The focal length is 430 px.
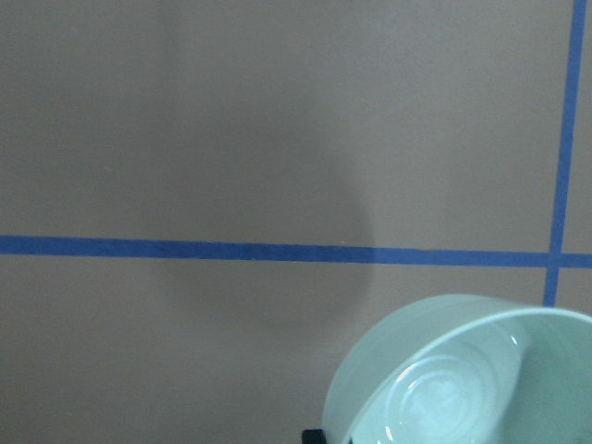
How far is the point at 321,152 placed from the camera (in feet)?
0.753

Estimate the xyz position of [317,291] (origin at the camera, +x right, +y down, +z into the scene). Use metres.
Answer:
(0.012, 0.038, 0.239)

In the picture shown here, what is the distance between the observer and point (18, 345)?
8.42 inches

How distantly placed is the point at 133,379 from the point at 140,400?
1.2cm

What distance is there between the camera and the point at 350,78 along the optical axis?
227 millimetres

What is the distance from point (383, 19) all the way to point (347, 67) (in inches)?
1.26

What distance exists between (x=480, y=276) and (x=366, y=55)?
5.65 inches

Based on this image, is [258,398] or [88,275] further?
[258,398]

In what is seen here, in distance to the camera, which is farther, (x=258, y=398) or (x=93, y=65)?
(x=258, y=398)

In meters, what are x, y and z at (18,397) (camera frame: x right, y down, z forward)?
(-0.141, 0.088, 0.217)

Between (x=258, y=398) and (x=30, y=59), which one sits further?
(x=258, y=398)

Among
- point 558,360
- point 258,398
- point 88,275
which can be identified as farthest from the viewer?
point 258,398

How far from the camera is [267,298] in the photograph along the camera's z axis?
0.768 feet

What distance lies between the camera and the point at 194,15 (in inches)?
8.25

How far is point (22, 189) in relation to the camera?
0.206 metres

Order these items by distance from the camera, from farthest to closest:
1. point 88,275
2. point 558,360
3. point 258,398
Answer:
point 258,398 → point 88,275 → point 558,360

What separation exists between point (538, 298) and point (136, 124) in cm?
25.4

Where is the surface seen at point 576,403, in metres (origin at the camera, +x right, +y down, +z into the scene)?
(0.118, 0.076, 0.179)

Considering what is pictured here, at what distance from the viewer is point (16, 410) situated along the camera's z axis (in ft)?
0.713

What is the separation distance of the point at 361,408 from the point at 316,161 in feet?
0.408

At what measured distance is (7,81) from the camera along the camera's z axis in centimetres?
19.9

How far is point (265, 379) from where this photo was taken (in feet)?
0.787
